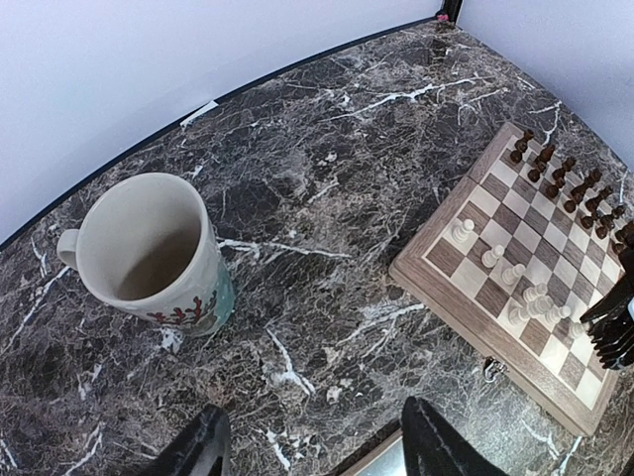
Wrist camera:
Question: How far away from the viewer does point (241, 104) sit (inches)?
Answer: 17.0 inches

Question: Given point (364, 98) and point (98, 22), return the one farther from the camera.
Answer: Point (364, 98)

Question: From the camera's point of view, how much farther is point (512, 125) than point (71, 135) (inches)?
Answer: 2.0 inches

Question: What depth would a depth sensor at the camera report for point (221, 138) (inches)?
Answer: 15.9 inches

